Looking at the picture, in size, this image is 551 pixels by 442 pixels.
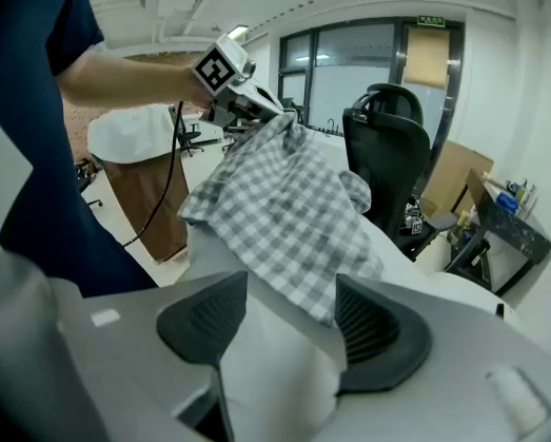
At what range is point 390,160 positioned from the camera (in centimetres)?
45.4

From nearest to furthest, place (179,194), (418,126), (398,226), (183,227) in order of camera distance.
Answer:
(418,126) → (398,226) → (179,194) → (183,227)

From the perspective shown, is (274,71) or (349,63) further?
(274,71)

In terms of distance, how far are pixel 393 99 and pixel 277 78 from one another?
3.72 metres

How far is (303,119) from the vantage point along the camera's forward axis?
289.5 cm

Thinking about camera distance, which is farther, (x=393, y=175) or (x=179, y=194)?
(x=179, y=194)

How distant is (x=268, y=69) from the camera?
2.56 meters

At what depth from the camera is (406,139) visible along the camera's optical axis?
33.3cm

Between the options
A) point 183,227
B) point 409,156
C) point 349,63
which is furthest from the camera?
point 349,63

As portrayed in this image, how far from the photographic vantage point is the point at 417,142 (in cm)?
30.2

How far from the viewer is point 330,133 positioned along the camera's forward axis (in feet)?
8.46

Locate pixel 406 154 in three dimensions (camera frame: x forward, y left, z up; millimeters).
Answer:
(360, -396, 191)

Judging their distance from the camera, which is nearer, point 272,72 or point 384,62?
point 384,62

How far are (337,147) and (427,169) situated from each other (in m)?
1.40

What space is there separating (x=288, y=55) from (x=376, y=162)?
149.99 inches

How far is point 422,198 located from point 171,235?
2.69 meters

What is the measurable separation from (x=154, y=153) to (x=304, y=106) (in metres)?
3.11

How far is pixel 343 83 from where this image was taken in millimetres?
1899

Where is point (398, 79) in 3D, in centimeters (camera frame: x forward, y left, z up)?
(126.0, -167.7, 189.8)

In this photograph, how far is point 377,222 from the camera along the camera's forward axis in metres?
0.68

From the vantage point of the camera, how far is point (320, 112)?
2.52 metres

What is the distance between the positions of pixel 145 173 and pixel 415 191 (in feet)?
10.12

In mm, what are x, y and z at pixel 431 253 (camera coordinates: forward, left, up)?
(1148, -1508, -387)
